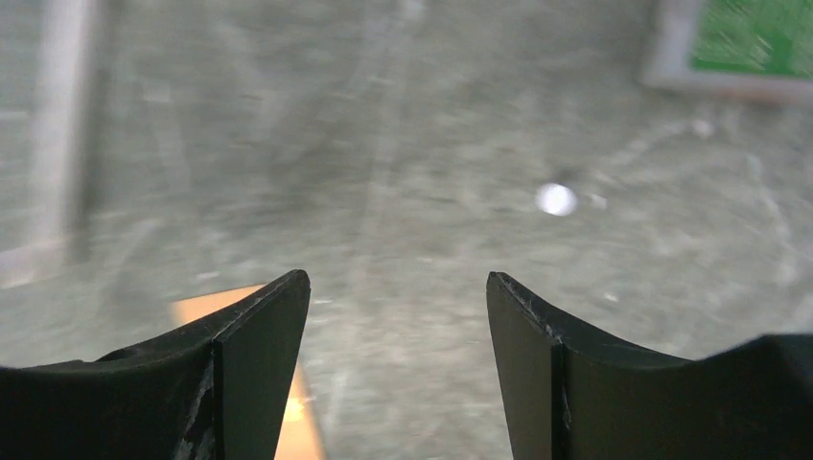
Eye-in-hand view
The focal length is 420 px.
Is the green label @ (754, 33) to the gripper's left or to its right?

right

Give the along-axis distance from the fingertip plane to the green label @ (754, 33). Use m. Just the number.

0.130

